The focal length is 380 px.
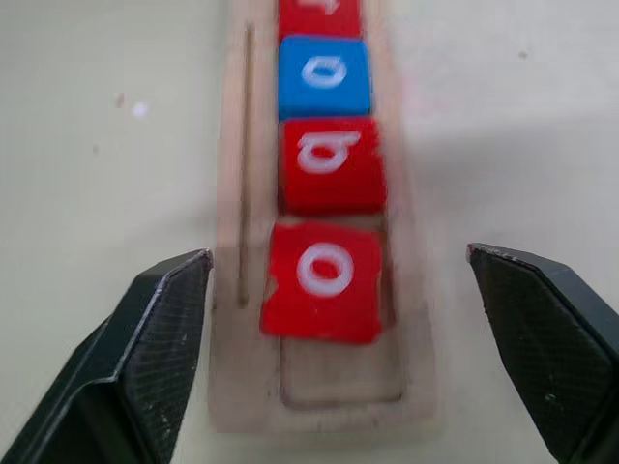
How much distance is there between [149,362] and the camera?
63mm

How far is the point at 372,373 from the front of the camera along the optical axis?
0.305 feet

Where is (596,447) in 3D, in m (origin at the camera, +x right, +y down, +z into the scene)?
(0.047, 0.035, 0.061)

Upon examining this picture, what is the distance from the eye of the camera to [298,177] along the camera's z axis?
10.8cm

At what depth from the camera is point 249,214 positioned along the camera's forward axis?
0.359ft

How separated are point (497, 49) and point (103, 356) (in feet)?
0.49

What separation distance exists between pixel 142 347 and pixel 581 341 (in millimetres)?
72

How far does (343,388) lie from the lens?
92 millimetres

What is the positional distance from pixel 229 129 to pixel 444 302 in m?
0.08

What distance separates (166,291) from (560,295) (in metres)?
0.07

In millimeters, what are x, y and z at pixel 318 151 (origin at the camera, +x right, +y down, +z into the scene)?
(4, -23, 110)

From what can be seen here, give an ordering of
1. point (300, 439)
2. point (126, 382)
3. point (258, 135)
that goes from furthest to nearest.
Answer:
point (258, 135)
point (300, 439)
point (126, 382)

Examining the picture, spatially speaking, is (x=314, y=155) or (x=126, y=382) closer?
(x=126, y=382)

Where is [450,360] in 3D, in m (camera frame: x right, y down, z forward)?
(0.036, 0.031, 0.093)

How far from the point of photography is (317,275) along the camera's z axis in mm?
95

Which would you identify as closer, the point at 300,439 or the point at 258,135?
the point at 300,439

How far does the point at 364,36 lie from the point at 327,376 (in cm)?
11.2

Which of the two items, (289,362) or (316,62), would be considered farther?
(316,62)

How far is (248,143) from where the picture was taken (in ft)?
0.39

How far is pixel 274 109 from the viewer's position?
0.12 metres

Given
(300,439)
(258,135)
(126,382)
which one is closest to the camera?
(126,382)

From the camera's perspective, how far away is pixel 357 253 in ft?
0.32
